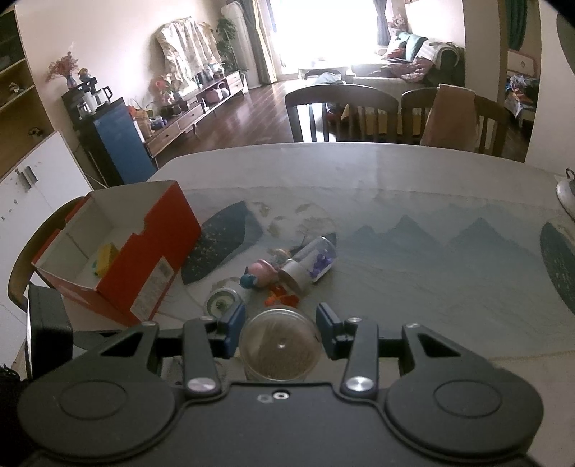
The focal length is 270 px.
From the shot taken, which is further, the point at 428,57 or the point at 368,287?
the point at 428,57

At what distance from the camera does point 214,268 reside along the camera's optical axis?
39.2 cm

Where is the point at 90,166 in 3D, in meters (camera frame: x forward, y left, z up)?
(1.968, 1.801, 0.747)

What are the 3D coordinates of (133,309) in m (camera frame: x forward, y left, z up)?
(0.308, 0.197, -0.084)

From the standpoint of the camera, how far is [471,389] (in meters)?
0.05

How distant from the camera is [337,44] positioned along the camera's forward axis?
3518 mm

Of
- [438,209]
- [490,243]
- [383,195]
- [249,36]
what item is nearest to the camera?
[490,243]

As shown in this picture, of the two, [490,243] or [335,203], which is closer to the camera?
[490,243]

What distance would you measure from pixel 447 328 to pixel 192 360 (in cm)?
29.0

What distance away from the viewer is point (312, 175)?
0.51 metres

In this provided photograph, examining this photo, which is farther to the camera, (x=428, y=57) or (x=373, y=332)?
(x=428, y=57)

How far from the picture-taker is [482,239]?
320mm

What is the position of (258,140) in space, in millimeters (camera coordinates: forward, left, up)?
(2530, 232, 1048)

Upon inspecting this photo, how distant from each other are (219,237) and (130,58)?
3129mm

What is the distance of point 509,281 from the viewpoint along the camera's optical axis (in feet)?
0.86

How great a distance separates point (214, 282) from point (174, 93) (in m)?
3.32

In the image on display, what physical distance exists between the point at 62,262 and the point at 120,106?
217.9 cm

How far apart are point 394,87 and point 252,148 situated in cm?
140.4

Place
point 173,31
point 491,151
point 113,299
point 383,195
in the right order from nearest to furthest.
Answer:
point 113,299, point 383,195, point 491,151, point 173,31

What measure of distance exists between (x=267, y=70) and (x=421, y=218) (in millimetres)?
4815

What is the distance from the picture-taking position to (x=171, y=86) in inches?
106.77

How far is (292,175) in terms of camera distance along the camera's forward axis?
0.52 metres

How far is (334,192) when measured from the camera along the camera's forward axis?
0.46m
